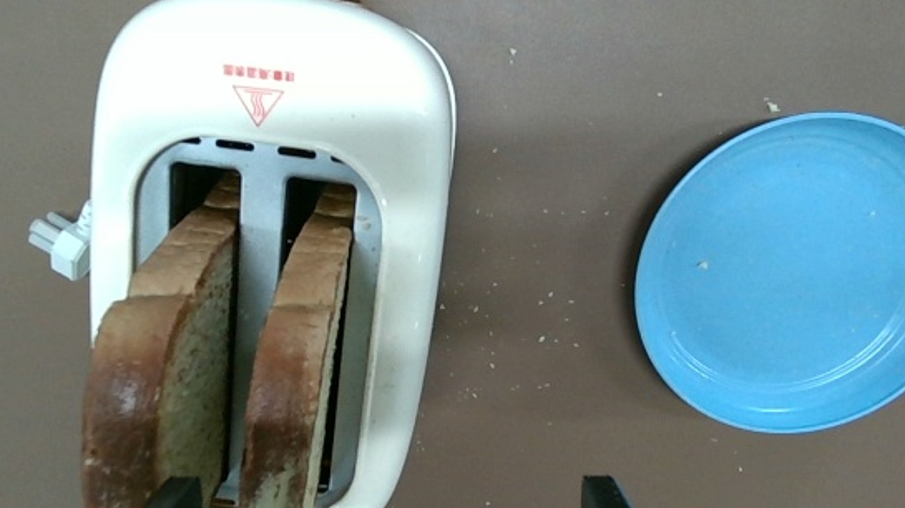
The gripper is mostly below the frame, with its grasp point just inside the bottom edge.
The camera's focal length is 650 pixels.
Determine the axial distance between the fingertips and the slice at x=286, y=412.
Approximately 0.6 cm.
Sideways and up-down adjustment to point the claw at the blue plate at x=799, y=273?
Right: 23.4 cm, up: 2.6 cm.
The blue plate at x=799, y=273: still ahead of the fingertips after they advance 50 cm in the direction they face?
No.
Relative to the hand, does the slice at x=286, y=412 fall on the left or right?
Left.
